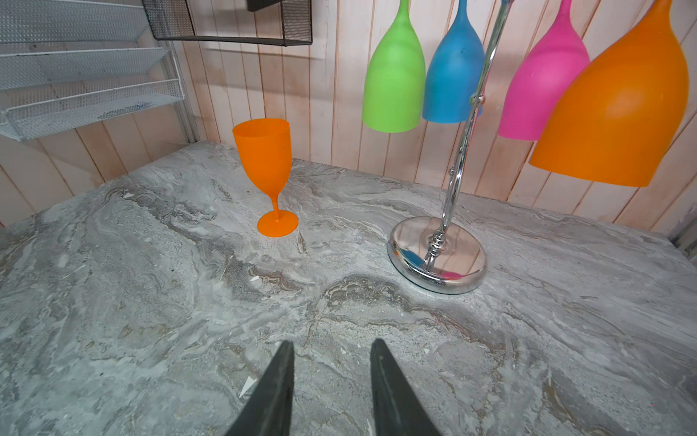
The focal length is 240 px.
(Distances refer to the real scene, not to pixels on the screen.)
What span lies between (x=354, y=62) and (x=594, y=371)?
595 millimetres

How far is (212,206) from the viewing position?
494mm

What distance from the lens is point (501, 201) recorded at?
51.9 cm

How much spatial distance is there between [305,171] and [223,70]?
1.165 feet

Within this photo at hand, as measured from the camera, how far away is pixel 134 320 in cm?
30.3

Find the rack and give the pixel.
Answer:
[460,162]

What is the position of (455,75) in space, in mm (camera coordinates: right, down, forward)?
(163, -170, 318)

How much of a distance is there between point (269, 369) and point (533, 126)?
0.357 meters

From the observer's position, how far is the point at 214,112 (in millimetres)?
743

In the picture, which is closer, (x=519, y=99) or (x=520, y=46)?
(x=519, y=99)

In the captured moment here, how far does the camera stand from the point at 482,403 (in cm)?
24.0

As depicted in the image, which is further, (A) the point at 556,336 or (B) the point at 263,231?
(B) the point at 263,231

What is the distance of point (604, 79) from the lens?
0.192 metres

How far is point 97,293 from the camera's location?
1.089ft

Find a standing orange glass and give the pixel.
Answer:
(266, 158)

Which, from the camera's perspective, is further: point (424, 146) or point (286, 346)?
point (424, 146)

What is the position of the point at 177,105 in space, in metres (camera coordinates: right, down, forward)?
(-0.470, -0.311, 0.746)

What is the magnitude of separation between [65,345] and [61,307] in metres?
0.065

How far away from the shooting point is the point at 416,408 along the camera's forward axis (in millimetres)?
62
